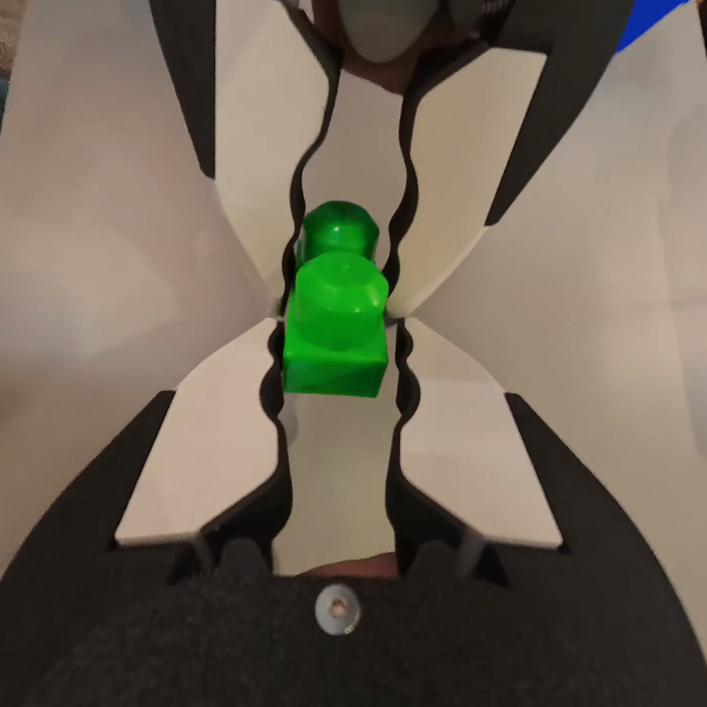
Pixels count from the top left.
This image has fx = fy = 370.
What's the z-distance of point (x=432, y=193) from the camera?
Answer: Roughly 0.103 meters
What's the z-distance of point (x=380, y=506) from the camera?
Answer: Roughly 0.217 meters
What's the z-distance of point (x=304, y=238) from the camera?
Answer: Roughly 0.122 meters
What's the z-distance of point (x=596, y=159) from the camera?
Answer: Roughly 0.324 meters
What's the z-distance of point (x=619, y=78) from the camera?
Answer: Roughly 0.352 meters
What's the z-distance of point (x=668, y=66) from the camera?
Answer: Roughly 0.379 meters
